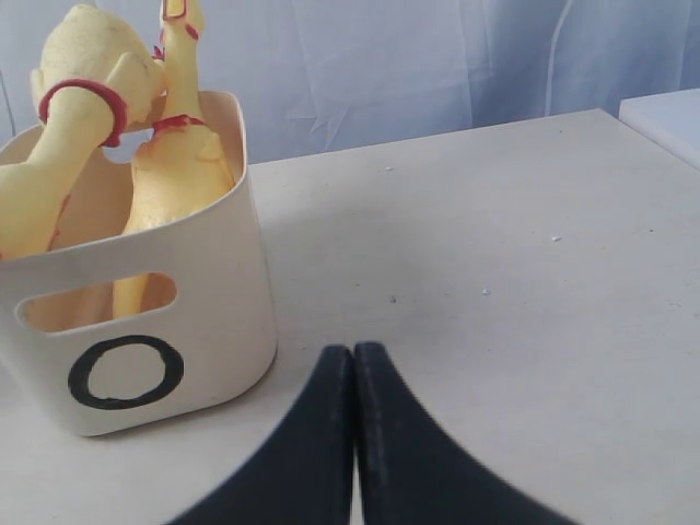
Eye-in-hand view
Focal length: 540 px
Could you estimate how far the spot at (x=228, y=474) is from the camera?
A) 561 millimetres
B) 974 millimetres
C) 323 millimetres
=> C) 323 millimetres
Could you estimate how far the spot at (x=259, y=318) is from the camera?
A) 1326 millimetres
B) 360 millimetres
C) 2544 millimetres
D) 691 millimetres
=> B) 360 millimetres
Could you estimate how far the spot at (x=282, y=235) is from the camera?
A) 1108 millimetres
B) 2277 millimetres
C) 4678 millimetres
D) 539 millimetres
=> D) 539 millimetres
Could you estimate how far the spot at (x=681, y=31) is from the camera?
A) 1332 millimetres
B) 2341 millimetres
C) 758 millimetres
D) 431 millimetres
=> C) 758 millimetres
Could you estimate how far the spot at (x=573, y=71) is from the camera?
A) 1406 millimetres
B) 784 millimetres
C) 437 millimetres
D) 243 millimetres
=> B) 784 millimetres
Could you estimate how far the spot at (x=440, y=299) is from the camera?
A) 176 millimetres
B) 112 millimetres
C) 277 millimetres
D) 436 millimetres
=> D) 436 millimetres
Give the depth of the spot at (x=279, y=238) relative to the camera.
A) 1667 millimetres
B) 536 millimetres
C) 304 millimetres
D) 945 millimetres
=> B) 536 millimetres
Please compute the straight-line distance between the spot at (x=573, y=71) and the spot at (x=259, y=318).
A) 643 millimetres
B) 417 millimetres
C) 991 millimetres
=> A) 643 millimetres
